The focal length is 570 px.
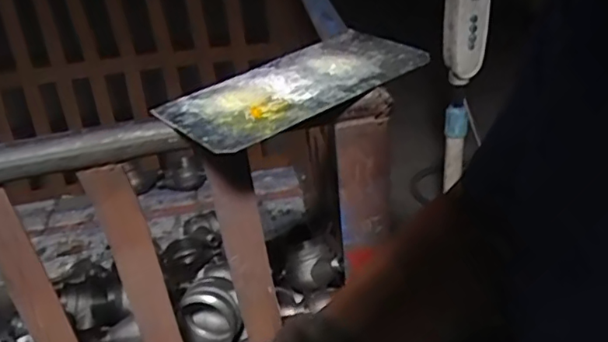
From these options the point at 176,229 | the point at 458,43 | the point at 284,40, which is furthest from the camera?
the point at 284,40

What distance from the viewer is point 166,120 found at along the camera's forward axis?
0.471 meters

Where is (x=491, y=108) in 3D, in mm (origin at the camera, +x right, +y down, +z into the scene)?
(366, -122, 1117)

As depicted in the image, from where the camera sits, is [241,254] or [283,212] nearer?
[241,254]

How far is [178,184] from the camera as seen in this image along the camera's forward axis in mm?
1588

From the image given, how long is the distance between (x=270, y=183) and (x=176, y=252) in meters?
0.380

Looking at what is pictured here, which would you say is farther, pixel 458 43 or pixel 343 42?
pixel 458 43

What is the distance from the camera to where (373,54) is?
54.1 cm

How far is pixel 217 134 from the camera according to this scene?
440 millimetres

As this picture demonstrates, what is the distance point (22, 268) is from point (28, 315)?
6.9 centimetres

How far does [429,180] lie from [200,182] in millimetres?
693

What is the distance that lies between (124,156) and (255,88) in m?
0.127

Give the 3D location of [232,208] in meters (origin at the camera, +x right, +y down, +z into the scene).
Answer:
(-0.066, 0.035, 0.529)

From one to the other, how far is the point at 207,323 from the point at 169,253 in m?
0.528

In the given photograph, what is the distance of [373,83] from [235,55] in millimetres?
975

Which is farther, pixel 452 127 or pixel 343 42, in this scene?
pixel 452 127

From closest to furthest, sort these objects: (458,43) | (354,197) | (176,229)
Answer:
(354,197) → (458,43) → (176,229)

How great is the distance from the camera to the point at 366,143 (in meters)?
0.513

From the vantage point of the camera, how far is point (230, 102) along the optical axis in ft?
1.603

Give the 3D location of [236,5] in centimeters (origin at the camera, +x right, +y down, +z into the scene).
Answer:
(-16.8, -41.5, 143.5)

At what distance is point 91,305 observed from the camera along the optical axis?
40.25 inches

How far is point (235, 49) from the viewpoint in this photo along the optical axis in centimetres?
141.7

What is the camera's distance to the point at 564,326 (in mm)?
346
